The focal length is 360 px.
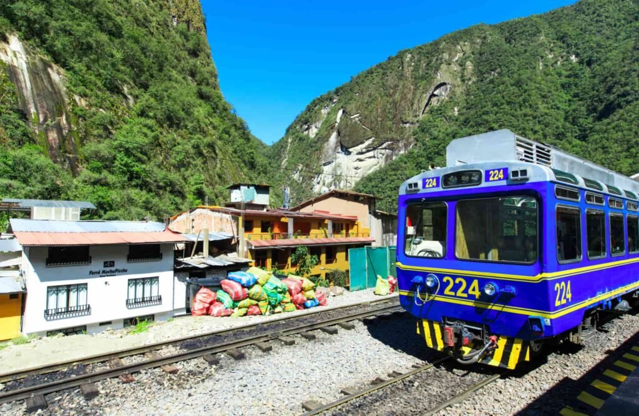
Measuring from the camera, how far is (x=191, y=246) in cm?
2209

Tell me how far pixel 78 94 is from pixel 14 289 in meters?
26.4

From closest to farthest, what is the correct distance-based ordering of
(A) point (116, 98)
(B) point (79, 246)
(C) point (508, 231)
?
(C) point (508, 231)
(B) point (79, 246)
(A) point (116, 98)

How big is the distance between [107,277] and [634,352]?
621 inches

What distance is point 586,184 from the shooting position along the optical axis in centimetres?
662

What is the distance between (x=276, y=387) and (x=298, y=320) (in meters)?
5.89

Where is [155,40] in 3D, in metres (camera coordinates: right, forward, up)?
(-20.83, 45.38, 21.19)

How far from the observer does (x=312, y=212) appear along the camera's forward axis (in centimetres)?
3366

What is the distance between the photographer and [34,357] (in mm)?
9797

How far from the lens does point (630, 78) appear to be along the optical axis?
70.4 meters

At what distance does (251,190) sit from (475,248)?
26.5 meters

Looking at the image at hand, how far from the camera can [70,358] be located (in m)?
9.34

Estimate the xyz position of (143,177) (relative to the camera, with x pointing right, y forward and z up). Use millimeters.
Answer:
(-15603, 31812, 2716)

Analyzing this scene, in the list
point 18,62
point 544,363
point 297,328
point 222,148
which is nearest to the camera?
point 544,363

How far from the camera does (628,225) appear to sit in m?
8.23

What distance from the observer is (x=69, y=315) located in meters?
12.4

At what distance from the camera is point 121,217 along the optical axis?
90.0 ft

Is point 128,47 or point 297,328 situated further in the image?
point 128,47

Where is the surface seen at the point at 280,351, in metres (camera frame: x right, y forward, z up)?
(-0.95, 8.69, -3.48)

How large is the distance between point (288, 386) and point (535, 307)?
4362mm

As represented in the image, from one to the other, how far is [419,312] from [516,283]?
1.99 m

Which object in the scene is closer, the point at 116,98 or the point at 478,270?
the point at 478,270

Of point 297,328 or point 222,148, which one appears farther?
point 222,148
